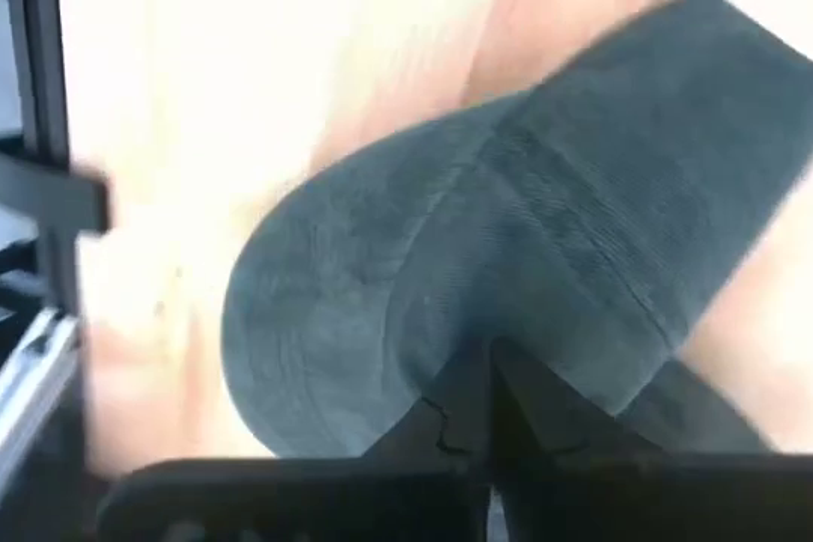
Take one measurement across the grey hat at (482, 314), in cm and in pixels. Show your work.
Physical size ≈ 18.9 cm
Endpoints: (249, 425), (808, 161)
Size in pixels = √((808 - 249)² + (425 - 161)²) = 618 px
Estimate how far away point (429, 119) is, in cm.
14.8
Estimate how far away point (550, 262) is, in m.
0.130
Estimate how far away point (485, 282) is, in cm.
13.0
